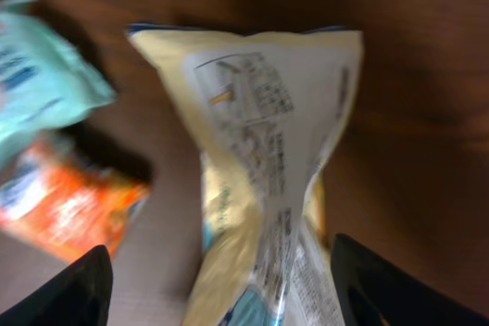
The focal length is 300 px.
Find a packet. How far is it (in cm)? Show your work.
Position in the image: (66, 205)
Endpoints: (14, 175), (122, 237)
Size in the image = √((122 − 14)² + (237 − 175)²) = 125 px
Actual size ≈ 6.3 cm
Depth = focal length × actual size / size in the image = 300 × 6.3 / 125 = 15.1 cm
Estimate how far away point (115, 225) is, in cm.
16.1
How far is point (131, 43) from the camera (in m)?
0.19
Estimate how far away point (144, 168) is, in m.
0.19
